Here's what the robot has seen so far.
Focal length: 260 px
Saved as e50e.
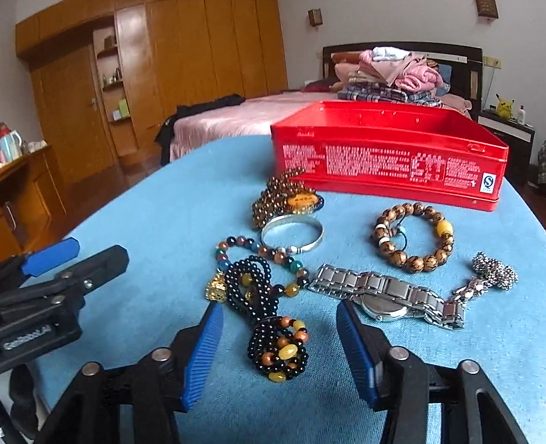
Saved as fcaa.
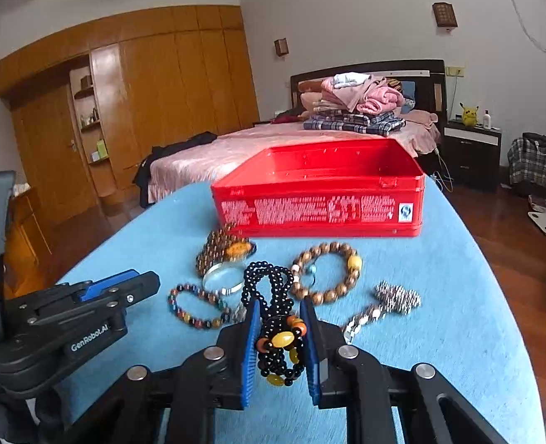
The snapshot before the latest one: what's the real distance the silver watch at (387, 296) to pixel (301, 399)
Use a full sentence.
The 3D distance between the silver watch at (387, 296) and pixel (301, 399) comes to 2.8 inches.
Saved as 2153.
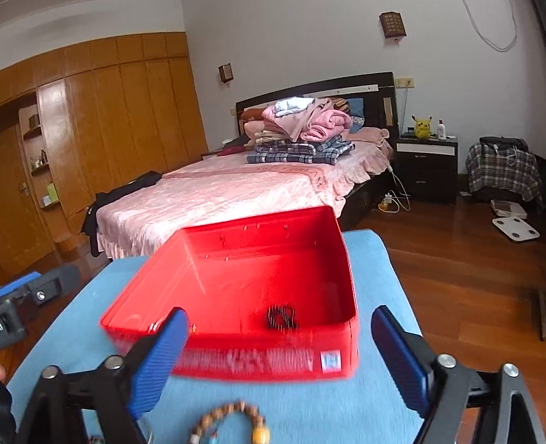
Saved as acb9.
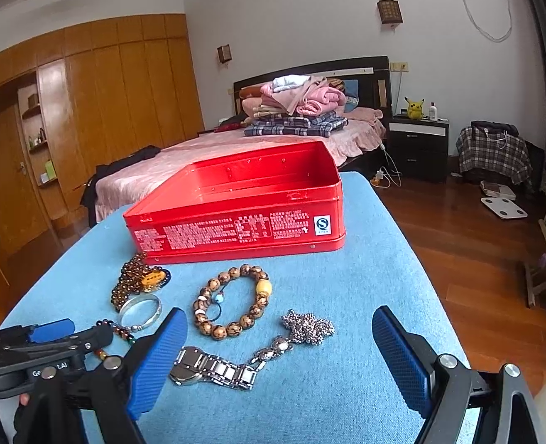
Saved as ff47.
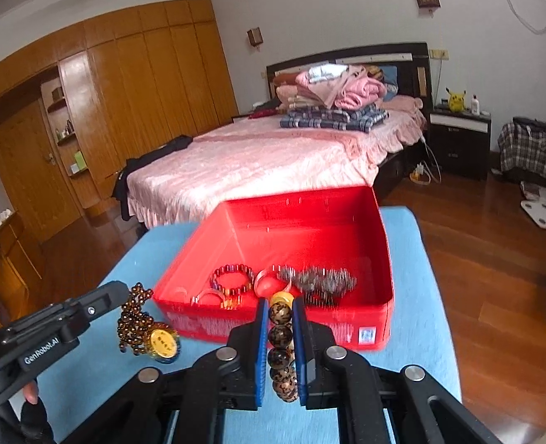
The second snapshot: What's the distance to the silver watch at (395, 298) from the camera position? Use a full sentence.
The camera's distance to the silver watch at (395, 298) comes out to 6.6 inches.
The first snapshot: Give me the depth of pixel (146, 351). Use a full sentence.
Judging by eye, pixel (146, 351) is 4.7 inches from the camera.
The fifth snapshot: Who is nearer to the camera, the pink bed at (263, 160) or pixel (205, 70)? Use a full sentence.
Measured from the camera, the closer of the pink bed at (263, 160) and pixel (205, 70) is the pink bed at (263, 160).
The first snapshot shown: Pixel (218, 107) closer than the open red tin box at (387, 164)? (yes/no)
No
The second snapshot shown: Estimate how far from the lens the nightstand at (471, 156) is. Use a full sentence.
The nightstand at (471, 156) appears at a camera distance of 56.2 inches.
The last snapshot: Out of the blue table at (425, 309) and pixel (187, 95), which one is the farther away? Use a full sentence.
Comparing pixel (187, 95) and the blue table at (425, 309), the more distant object is pixel (187, 95).
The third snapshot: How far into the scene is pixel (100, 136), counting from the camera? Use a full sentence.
Relative to the camera, pixel (100, 136) sits at a depth of 98.3 inches.
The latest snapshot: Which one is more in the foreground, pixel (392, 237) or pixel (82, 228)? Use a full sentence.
Checking pixel (392, 237) against pixel (82, 228), the one with less depth is pixel (392, 237).
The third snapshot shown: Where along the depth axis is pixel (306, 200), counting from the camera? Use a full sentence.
Pixel (306, 200) is at a depth of 43.6 inches.
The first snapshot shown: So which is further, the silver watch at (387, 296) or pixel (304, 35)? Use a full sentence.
Of the silver watch at (387, 296) and pixel (304, 35), the more distant from the viewpoint is pixel (304, 35).
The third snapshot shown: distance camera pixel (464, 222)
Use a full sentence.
The camera depth at pixel (464, 222) is 51.3 inches.
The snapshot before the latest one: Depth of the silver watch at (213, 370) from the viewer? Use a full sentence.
Seen from the camera, the silver watch at (213, 370) lies at a depth of 5.5 inches.
